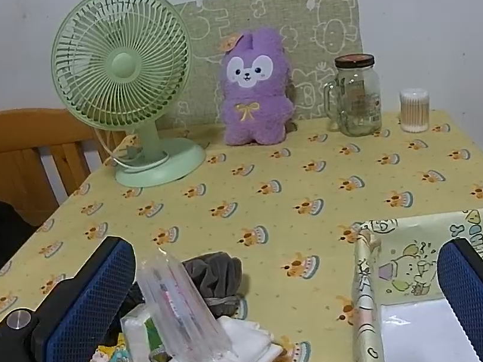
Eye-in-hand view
To push the green fan off the farther of the photo's left and right edges, which side of it do I poke, right or left?
Answer: left
To centre the green fan in a zoomed-in view, which direction should the image itself be dragged, left or right?
Answer: right
